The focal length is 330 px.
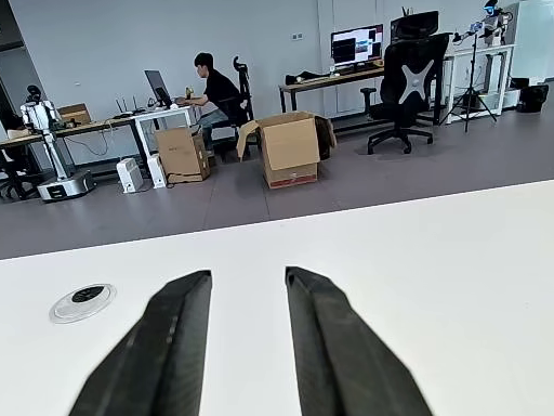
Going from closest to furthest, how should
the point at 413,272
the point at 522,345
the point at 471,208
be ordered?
1. the point at 522,345
2. the point at 413,272
3. the point at 471,208

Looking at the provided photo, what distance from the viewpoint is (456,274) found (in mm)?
310

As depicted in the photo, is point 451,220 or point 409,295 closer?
point 409,295

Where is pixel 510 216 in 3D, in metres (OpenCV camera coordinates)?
(0.272, 0.010, 0.398)

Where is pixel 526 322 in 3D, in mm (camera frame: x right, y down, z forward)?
(187, 86, 249)

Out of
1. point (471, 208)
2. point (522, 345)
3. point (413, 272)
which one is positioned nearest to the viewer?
point (522, 345)

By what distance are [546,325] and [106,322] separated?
1.239ft

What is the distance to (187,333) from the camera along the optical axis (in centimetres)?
6.8

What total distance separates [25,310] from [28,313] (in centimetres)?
1.2

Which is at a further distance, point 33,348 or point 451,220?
point 451,220

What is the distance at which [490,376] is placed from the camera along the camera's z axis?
210 mm

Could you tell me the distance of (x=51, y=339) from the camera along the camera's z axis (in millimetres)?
301

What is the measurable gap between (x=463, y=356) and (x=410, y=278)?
9.4 cm

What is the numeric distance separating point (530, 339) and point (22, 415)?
14.79 inches

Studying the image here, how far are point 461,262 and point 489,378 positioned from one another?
0.137 meters

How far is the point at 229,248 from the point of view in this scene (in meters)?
0.428

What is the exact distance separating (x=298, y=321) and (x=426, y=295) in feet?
0.814

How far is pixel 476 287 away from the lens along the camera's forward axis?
29.1 centimetres

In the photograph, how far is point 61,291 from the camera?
0.378 metres

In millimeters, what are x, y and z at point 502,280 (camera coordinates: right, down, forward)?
(200, 65, 298)

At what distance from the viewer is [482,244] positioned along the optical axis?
0.354 m

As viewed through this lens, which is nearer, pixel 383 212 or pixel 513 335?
pixel 513 335

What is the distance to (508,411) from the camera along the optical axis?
189 millimetres
